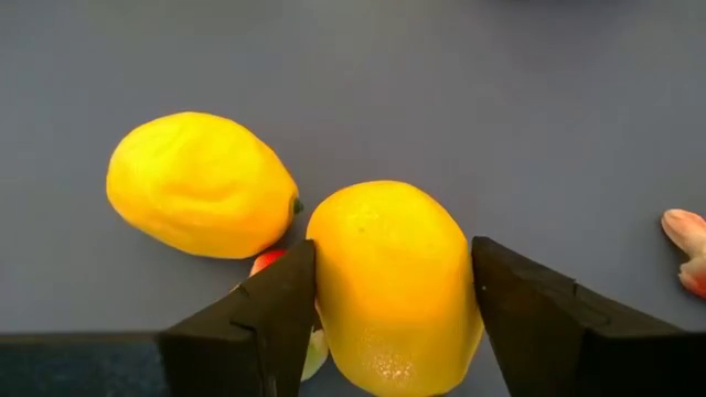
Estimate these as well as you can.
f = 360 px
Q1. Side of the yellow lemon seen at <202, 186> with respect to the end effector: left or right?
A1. The lateral correction needed for the yellow lemon seen at <202, 186> is to the left.

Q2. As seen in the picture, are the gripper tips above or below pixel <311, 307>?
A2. The gripper tips appear above pixel <311, 307> in the picture.

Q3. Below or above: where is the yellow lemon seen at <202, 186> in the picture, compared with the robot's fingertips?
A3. The yellow lemon seen at <202, 186> appears above the robot's fingertips in the picture.

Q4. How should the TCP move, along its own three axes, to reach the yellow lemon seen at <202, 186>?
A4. In the gripper's frame, the offset from the fingertips to the yellow lemon seen at <202, 186> is 5.6 cm to the left, 2.1 cm up and 0.6 cm forward.

